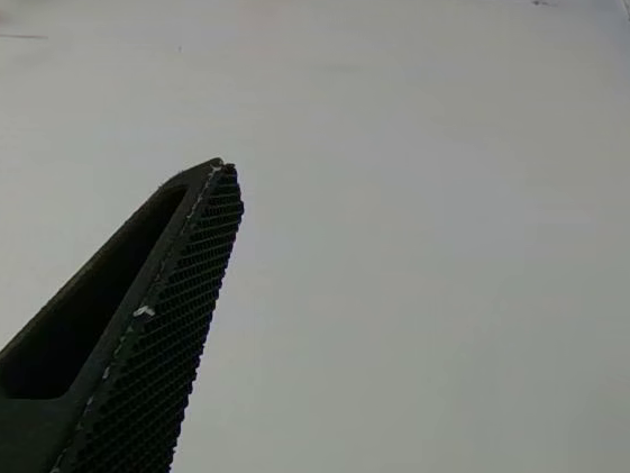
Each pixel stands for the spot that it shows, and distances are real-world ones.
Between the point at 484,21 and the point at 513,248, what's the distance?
22.2 cm.
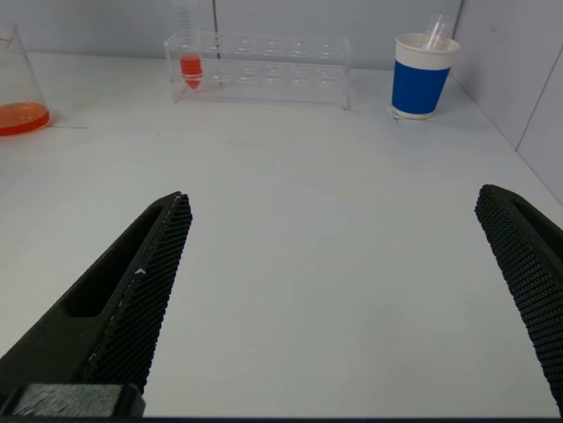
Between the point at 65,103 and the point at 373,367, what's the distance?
50.1 cm.
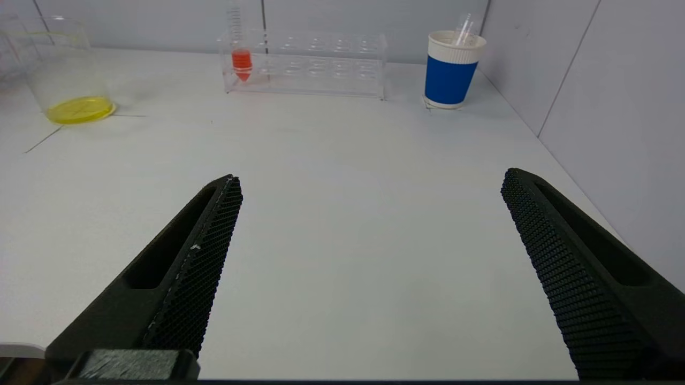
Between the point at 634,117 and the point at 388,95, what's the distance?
30.5 cm.
